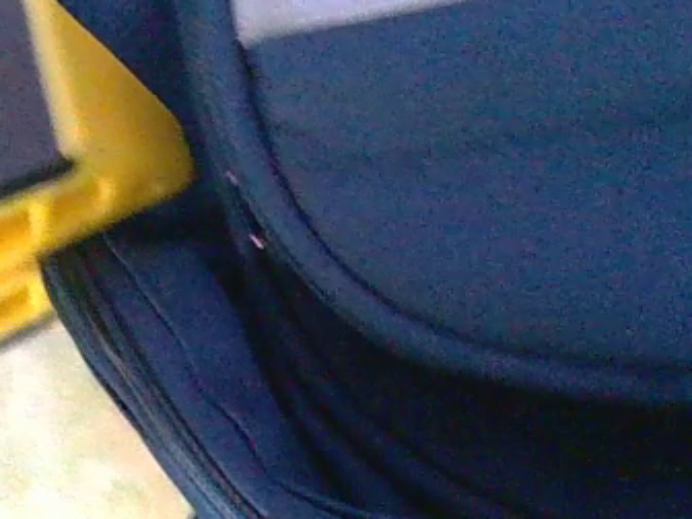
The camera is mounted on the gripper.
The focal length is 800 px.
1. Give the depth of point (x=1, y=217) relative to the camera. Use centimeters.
roughly 12 centimeters
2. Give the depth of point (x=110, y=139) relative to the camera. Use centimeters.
roughly 12 centimeters
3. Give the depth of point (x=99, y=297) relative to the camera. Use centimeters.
roughly 13 centimeters
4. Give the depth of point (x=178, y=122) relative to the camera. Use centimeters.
roughly 15 centimeters
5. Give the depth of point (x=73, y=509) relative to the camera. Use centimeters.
roughly 18 centimeters
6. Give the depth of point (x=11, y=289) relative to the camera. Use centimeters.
roughly 13 centimeters
